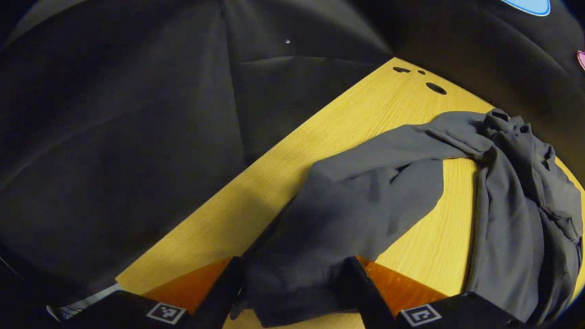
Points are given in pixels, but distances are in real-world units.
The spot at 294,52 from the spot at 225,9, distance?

240 millimeters

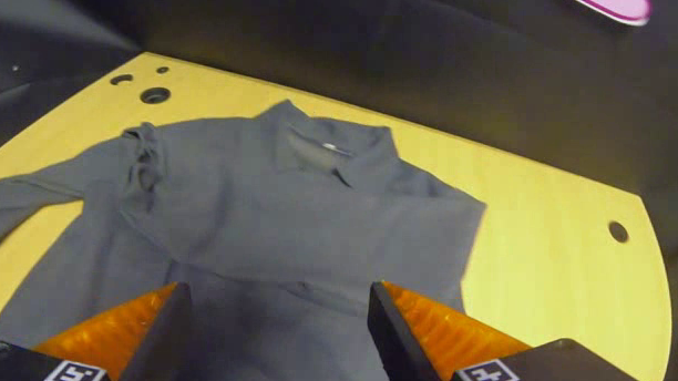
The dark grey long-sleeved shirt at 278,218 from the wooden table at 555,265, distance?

402 millimeters

